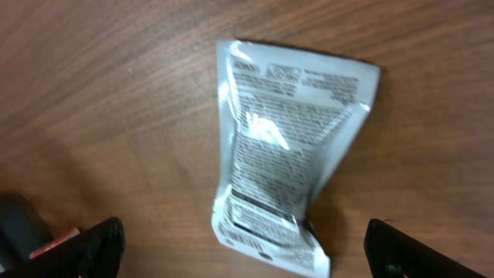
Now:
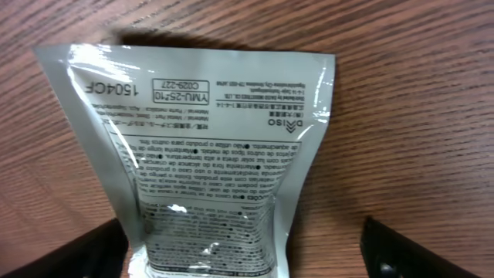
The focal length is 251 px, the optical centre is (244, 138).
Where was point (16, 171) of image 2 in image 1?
[155, 133]
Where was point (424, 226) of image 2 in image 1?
[453, 194]
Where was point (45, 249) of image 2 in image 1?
[148, 201]
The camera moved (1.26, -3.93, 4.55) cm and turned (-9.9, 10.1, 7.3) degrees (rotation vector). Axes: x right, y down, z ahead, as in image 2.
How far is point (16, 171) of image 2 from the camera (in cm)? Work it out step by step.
Match in image 1: (155, 133)
Lens distortion: small
With the camera's turn undone = (155, 133) rotated by (9.9, -10.1, -7.3) degrees = (97, 102)
Disparity in x = 97 - 16 = 81 px
Pixels from centre = 97 - 244 = -147 px
Depth = (focal length × move right - pixels from centre × move ahead) / disparity = (251 × 1.26 - (-147) × 4.55) / 81 = (316.26 - (-668.85)) / 81 = 985.11 / 81 = 12.2 cm
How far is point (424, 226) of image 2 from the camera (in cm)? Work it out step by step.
Match in image 1: (453, 194)
Lens distortion: small
With the camera's turn undone = (453, 194) rotated by (9.9, -10.1, -7.3) degrees = (387, 125)
Disparity in y = 125 - 226 = -101 px
Pixels from centre = 125 - 138 = -13 px
Depth = (focal length × move down - pixels from centre × move ahead) / disparity = (251 × (-3.93) - (-13) × 4.55) / (-101) = (-986.43 - (-59.15)) / (-101) = -927.28 / (-101) = 9.2 cm
